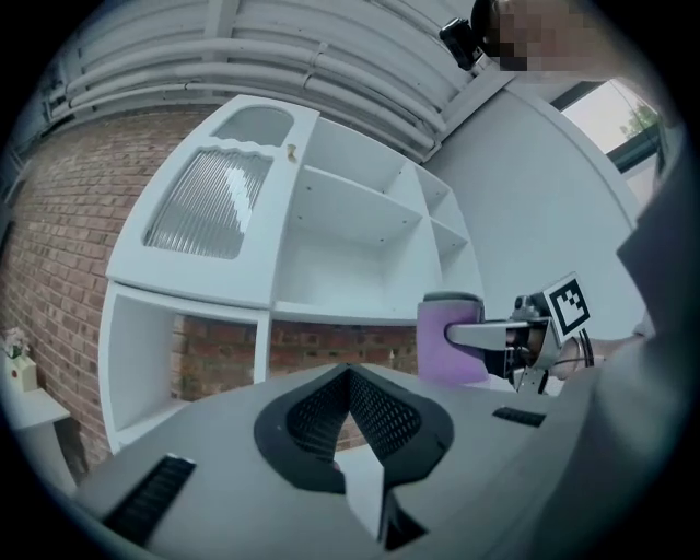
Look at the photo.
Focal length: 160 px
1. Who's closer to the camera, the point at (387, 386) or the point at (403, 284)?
the point at (387, 386)
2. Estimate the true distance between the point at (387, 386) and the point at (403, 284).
~50.5 cm
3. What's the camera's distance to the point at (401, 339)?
~70.8 cm
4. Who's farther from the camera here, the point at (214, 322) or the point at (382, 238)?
the point at (382, 238)
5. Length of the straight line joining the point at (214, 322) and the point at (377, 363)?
~60.7 cm
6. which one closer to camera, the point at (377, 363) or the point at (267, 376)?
the point at (267, 376)
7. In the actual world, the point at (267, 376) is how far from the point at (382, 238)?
~57.3 cm
